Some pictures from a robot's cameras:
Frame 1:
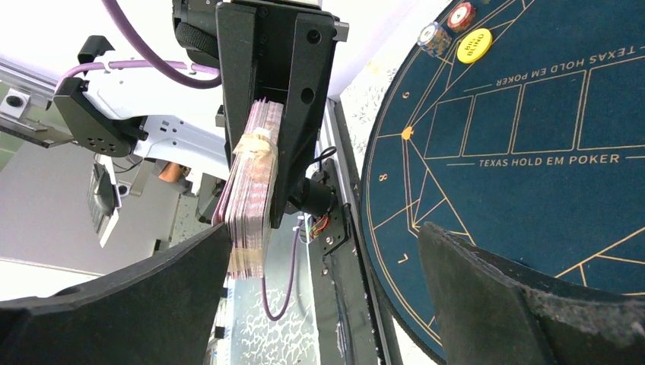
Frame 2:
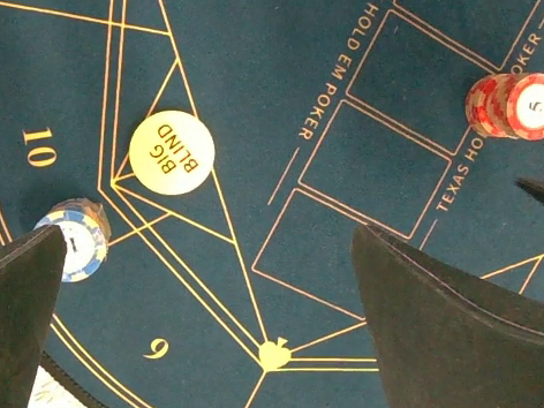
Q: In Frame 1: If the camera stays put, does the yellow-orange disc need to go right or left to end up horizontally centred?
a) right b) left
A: b) left
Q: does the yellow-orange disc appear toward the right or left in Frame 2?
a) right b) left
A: b) left
